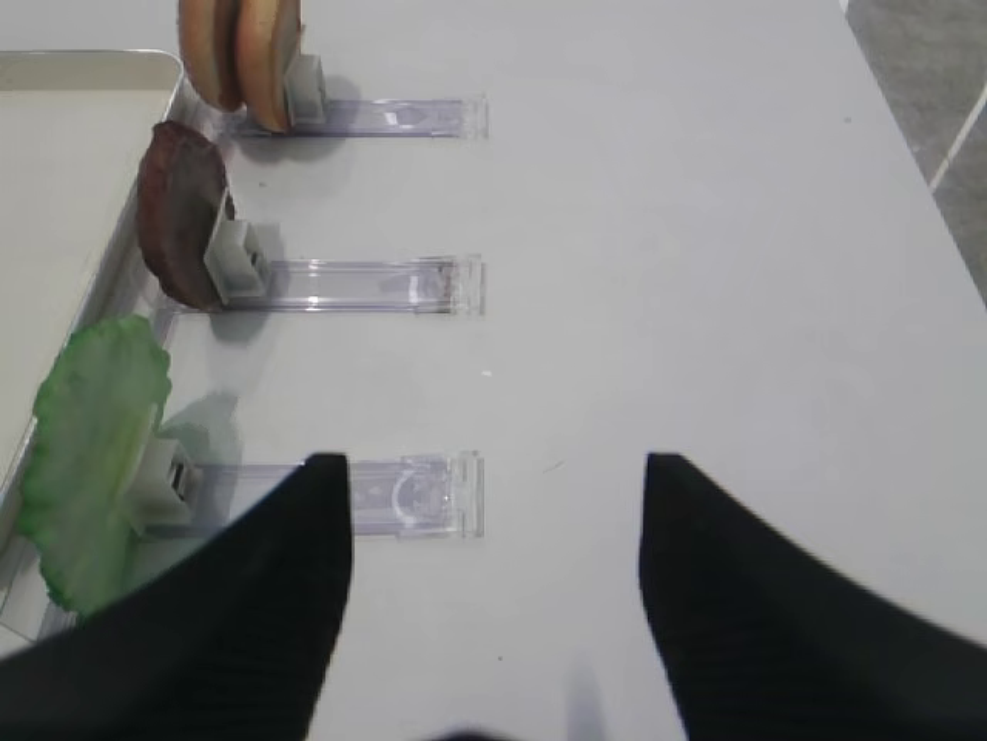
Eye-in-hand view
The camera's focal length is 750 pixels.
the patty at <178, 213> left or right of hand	left
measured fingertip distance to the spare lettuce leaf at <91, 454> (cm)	19
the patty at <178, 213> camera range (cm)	32
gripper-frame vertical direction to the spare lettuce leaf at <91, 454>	down
